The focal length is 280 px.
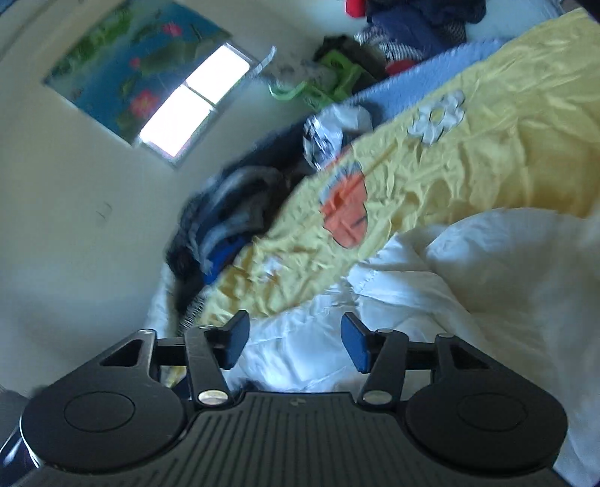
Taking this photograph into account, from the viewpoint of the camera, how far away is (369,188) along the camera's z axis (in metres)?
0.361

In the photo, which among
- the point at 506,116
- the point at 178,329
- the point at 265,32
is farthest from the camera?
the point at 265,32

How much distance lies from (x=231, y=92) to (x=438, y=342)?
88.40 inches

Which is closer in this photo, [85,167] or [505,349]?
[505,349]

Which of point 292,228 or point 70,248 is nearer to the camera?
point 292,228

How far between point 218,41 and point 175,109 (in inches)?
27.48

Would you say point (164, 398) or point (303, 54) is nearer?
point (164, 398)

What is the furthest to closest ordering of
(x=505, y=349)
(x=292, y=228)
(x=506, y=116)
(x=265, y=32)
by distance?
1. (x=265, y=32)
2. (x=292, y=228)
3. (x=506, y=116)
4. (x=505, y=349)

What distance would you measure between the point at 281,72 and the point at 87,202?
1643mm

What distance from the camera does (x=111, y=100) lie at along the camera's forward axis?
151.3 centimetres

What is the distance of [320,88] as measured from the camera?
1.628 m

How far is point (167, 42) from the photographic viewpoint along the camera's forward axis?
1585mm

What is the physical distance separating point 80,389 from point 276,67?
2049 mm

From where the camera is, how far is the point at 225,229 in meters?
0.580

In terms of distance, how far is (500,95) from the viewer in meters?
0.223

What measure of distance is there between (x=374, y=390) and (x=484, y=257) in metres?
0.140

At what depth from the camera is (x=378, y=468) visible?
1.39 inches

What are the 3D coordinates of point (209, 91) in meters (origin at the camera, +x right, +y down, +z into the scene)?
(-0.656, -1.211, 1.842)

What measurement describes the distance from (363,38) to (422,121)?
43.47 inches

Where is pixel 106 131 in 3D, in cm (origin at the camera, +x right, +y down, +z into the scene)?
(-136.4, -84.8, 155.1)

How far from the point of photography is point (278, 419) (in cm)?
4.9

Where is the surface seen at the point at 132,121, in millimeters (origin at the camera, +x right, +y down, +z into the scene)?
(-1172, -918, 1619)

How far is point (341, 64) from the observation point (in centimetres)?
171.5
